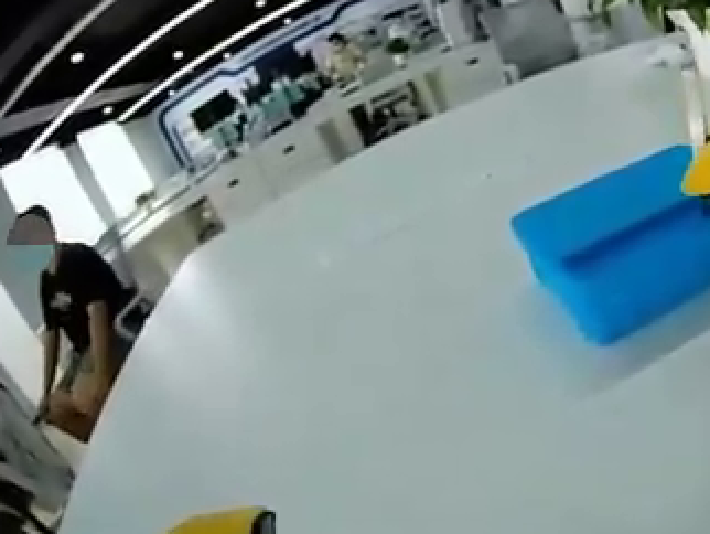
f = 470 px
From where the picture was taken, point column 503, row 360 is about 0.296 meters away.
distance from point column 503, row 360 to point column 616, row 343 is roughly 0.077 meters
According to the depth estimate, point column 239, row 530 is 0.096 meters from the camera.
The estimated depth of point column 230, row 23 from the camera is 5.046 meters.
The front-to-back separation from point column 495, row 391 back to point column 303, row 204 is 0.664 meters.
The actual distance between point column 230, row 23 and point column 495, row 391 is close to 5.908 meters.
